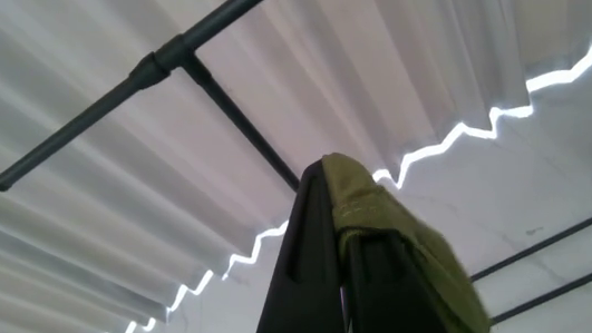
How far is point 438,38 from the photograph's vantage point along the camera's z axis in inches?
49.85

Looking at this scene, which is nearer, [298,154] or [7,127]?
[7,127]

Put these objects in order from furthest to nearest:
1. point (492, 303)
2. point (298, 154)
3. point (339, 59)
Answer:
point (298, 154) → point (339, 59) → point (492, 303)

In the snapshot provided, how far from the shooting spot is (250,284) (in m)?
1.651

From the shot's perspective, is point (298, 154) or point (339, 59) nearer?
point (339, 59)

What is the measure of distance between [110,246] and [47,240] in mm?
233

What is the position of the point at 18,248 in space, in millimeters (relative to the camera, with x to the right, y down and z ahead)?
(-1106, 330, 1414)

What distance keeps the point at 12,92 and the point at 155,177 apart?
1.690 feet

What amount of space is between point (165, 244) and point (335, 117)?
0.926m

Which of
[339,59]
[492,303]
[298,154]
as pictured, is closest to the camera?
[492,303]

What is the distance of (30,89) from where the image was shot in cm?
110.3

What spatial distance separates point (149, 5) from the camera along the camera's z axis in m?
1.052

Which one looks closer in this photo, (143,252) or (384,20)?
(384,20)

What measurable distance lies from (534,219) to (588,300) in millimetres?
284

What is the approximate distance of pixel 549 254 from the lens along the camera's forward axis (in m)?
1.091

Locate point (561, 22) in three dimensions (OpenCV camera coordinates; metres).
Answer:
(0.976, -0.529, 1.310)

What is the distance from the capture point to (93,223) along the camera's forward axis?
1.429 metres

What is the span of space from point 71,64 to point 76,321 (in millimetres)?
1320

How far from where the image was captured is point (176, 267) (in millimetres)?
1689

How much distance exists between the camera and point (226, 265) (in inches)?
69.51

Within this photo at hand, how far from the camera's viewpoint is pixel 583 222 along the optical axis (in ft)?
3.581

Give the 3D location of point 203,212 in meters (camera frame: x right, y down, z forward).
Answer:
(-0.398, 0.200, 1.556)

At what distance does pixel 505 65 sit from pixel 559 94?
29.8 centimetres
